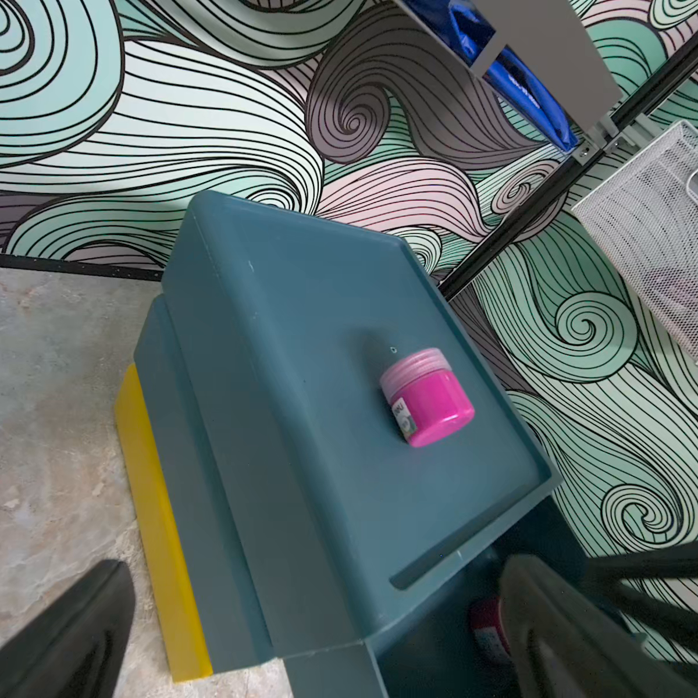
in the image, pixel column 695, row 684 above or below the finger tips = Below
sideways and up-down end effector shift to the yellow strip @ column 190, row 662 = 8.2 centimeters left / 19.0 centimeters down
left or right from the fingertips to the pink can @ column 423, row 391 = Right
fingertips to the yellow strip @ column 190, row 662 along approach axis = 7.6 centimeters
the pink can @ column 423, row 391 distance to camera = 19.2 centimeters
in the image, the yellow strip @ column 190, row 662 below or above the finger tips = Below
